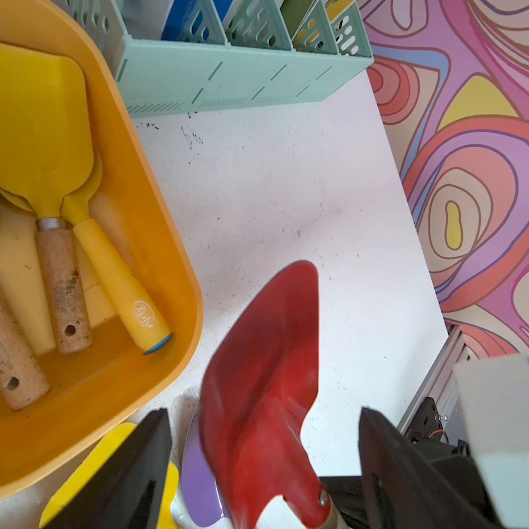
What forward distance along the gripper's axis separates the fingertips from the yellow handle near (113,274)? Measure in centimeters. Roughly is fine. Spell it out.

Twelve centimetres

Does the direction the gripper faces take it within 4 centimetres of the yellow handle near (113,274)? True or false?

False

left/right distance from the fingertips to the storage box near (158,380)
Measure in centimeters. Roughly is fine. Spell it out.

Seven centimetres to the left

